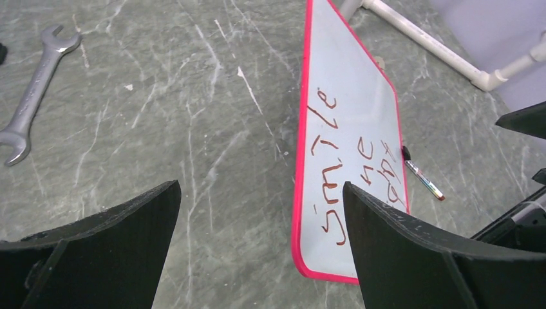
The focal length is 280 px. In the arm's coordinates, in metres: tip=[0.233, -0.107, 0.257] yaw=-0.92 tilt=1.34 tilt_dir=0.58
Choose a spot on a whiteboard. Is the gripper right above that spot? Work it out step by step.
Whiteboard: pixel (349, 136)
Spot straight below the gripper: (216, 247)
Offset right in the picture ≈ 0.133 m
Offset up in the picture ≈ 0.115 m
Picture right, in the arm's axes = (cos(yaw), sin(yaw)) = (cos(-0.92), sin(-0.92)) = (0.606, -0.796)
Picture up, in the arm's axes = (-sin(yaw), cos(yaw)) = (0.796, 0.606)
Move = offset right × picture right + offset up × picture up = 0.133 × (0.606, -0.796) + 0.115 × (0.796, 0.606) = (0.172, -0.036) m
Target = tip + move = (0.233, -0.107) + (0.172, -0.036) = (0.405, -0.143) m
Distance to move = √(0.172² + (-0.036)²) = 0.176 m
Lined up (within 0.02 m)? 0.176 ≥ 0.02, so no
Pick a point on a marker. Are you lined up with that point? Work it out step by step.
Marker: pixel (416, 170)
Spot straight below the gripper: (216, 247)
Offset right in the picture ≈ 0.343 m
Offset up in the picture ≈ 0.146 m
Picture right, in the arm's axes = (cos(yaw), sin(yaw)) = (cos(-0.92), sin(-0.92)) = (0.606, -0.796)
Picture up, in the arm's axes = (-sin(yaw), cos(yaw)) = (0.796, 0.606)
Move = offset right × picture right + offset up × picture up = 0.343 × (0.606, -0.796) + 0.146 × (0.796, 0.606) = (0.324, -0.185) m
Target = tip + move = (0.233, -0.107) + (0.324, -0.185) = (0.557, -0.292) m
Distance to move = √(0.324² + (-0.185)²) = 0.373 m
Lined up (within 0.02 m)? 0.373 ≥ 0.02, so no
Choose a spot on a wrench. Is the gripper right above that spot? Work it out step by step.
Wrench: pixel (59, 46)
Spot straight below the gripper: (216, 247)
Offset right in the picture ≈ -0.256 m
Offset up in the picture ≈ 0.268 m
Picture right, in the arm's axes = (cos(yaw), sin(yaw)) = (cos(-0.92), sin(-0.92)) = (0.606, -0.796)
Picture up, in the arm's axes = (-sin(yaw), cos(yaw)) = (0.796, 0.606)
Move = offset right × picture right + offset up × picture up = -0.256 × (0.606, -0.796) + 0.268 × (0.796, 0.606) = (0.058, 0.366) m
Target = tip + move = (0.233, -0.107) + (0.058, 0.366) = (0.291, 0.259) m
Distance to move = √(0.058² + 0.366²) = 0.371 m
Lined up (within 0.02 m)? 0.371 ≥ 0.02, so no
